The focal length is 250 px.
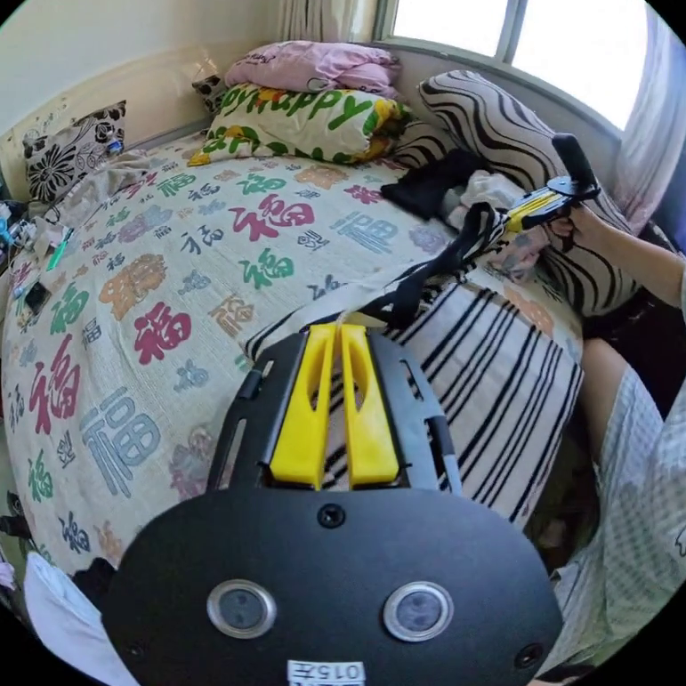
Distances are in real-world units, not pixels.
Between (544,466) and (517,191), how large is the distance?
66.3cm

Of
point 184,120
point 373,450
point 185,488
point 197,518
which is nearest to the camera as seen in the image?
point 197,518

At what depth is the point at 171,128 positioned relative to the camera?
0.93 m

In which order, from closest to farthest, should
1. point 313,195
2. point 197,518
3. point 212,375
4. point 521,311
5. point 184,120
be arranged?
point 197,518 → point 212,375 → point 521,311 → point 313,195 → point 184,120

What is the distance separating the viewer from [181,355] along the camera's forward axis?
1.252ft

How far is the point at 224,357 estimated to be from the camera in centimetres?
39.0

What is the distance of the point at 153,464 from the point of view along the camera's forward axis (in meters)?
0.29

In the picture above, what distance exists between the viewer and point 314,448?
2.75 inches

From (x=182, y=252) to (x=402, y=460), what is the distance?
0.64 meters

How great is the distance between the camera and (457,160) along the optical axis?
2.025 feet

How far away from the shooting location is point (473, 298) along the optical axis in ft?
1.67

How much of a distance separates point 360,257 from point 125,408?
54.9 centimetres

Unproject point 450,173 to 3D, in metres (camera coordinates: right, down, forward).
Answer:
(0.351, -0.534, 0.641)

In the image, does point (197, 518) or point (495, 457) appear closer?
point (197, 518)

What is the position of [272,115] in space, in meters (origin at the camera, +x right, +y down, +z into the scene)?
(-0.300, -0.952, 0.748)

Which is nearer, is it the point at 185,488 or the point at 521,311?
the point at 185,488

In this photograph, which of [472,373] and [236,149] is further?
[236,149]

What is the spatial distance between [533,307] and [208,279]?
2.529ft

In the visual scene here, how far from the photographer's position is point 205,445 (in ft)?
1.04

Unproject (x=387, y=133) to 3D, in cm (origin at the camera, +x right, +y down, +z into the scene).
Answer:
(20.5, -92.9, 86.2)

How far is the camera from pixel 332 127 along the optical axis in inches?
27.69

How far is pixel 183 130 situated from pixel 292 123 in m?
0.93

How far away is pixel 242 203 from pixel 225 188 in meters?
0.15
